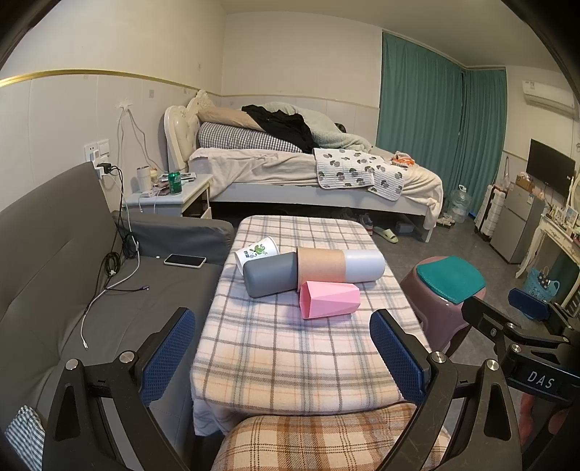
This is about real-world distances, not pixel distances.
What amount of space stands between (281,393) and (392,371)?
233mm

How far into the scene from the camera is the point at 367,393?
0.251m

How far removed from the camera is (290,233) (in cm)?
64.1

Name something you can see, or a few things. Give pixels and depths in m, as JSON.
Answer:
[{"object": "pink faceted cup", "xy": [328, 300], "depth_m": 0.348}, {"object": "tan cup", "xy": [320, 265], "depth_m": 0.394}, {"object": "grey cup", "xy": [270, 274], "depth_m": 0.396}, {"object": "checked tabletop", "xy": [290, 354], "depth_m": 0.313}, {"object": "printed paper cup", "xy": [257, 250], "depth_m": 0.450}, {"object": "white cup", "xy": [364, 265], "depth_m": 0.428}]

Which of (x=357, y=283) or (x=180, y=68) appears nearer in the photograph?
(x=357, y=283)

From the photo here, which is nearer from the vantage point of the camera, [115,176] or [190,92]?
[115,176]

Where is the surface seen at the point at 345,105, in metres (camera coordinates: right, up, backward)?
(0.829, 1.858, -2.394)

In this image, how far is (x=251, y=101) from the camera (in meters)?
2.386

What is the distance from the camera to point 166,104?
1187 millimetres

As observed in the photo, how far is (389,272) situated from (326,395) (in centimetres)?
34.5

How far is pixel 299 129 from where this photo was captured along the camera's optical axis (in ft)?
5.122

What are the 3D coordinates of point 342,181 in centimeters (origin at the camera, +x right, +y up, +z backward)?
(41.3, 45.4, -143.3)

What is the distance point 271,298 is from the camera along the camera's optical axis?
41.6cm

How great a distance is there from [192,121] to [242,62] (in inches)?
60.48

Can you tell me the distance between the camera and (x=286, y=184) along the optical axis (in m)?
1.454

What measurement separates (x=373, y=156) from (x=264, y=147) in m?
0.825

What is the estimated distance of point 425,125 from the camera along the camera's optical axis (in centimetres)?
242.8
